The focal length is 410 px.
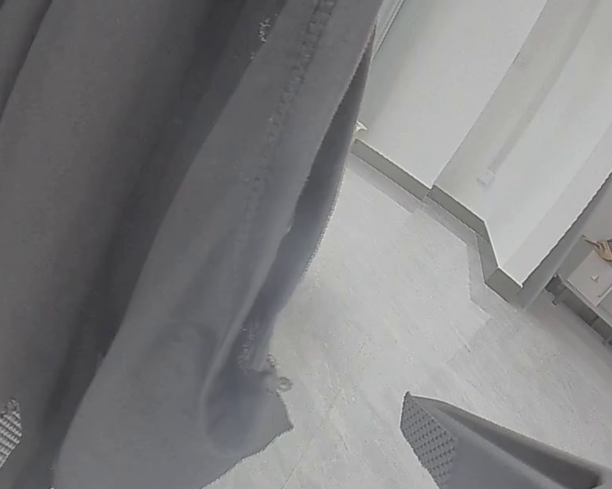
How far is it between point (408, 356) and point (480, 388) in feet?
0.820

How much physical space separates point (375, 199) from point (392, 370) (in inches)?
43.89

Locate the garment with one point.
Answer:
(204, 69)

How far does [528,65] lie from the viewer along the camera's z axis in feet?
7.224

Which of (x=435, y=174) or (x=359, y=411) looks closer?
(x=359, y=411)

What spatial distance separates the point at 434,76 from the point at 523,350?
4.884 feet

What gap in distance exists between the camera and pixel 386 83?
86.84 inches

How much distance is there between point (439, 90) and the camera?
2.184 metres

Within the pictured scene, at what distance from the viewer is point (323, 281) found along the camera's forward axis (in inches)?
38.45

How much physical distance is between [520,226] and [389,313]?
1.172 m

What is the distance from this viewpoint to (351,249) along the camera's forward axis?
1.224 meters

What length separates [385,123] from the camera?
231.2cm

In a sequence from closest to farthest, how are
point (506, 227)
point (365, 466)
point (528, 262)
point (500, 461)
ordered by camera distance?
point (500, 461) < point (365, 466) < point (528, 262) < point (506, 227)

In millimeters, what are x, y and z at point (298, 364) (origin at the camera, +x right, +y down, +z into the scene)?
(-8, 205, 692)

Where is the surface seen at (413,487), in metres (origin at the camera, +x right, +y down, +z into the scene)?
(0.185, 0.385, 0.615)

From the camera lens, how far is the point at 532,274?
1.744m

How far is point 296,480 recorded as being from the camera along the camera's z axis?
50.6 cm

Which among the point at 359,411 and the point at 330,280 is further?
the point at 330,280
